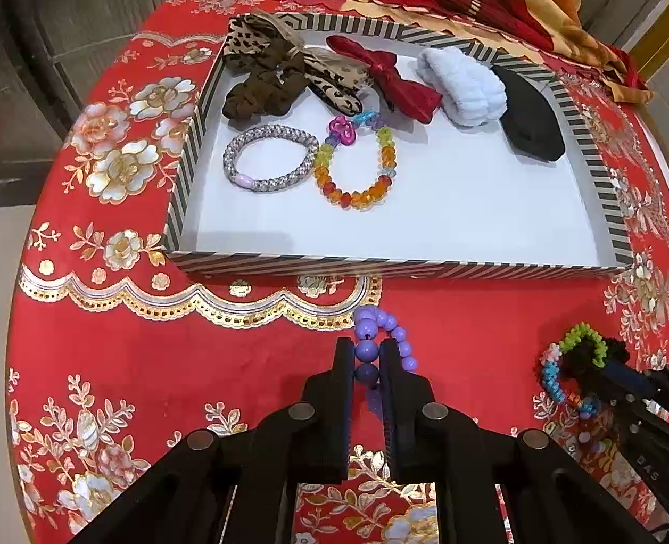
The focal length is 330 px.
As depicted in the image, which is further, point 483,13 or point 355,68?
point 483,13

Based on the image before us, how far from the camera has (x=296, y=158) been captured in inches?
8.36

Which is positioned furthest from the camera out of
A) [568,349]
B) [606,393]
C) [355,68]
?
[355,68]

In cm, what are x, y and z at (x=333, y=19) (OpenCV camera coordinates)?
(-0.7, -22.2, 22.7)

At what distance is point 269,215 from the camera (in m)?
0.198

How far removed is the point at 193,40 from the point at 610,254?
44.5 cm

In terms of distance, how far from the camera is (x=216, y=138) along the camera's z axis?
21.1 centimetres

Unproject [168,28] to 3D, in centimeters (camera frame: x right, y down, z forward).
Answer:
(-19.1, -26.4, 25.2)

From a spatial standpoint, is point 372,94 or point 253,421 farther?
point 372,94

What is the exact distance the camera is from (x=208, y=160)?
0.203 meters

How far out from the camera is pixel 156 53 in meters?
0.240

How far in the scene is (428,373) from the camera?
18.2 centimetres

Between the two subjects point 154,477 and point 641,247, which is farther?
point 641,247

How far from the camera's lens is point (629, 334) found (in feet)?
0.673

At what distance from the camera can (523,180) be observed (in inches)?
9.18

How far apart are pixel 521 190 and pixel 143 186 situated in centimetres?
28.9

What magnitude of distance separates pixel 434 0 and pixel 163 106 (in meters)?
0.345

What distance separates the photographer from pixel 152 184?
20.0 centimetres

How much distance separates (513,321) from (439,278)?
0.205 feet

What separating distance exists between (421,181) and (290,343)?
13.9cm

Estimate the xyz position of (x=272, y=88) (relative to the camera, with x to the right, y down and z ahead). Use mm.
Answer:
(-45, -126, 200)

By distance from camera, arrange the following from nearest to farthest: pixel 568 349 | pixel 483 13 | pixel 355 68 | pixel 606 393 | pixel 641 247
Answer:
pixel 606 393 < pixel 568 349 < pixel 355 68 < pixel 641 247 < pixel 483 13

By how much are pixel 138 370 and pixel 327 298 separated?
12.4 centimetres
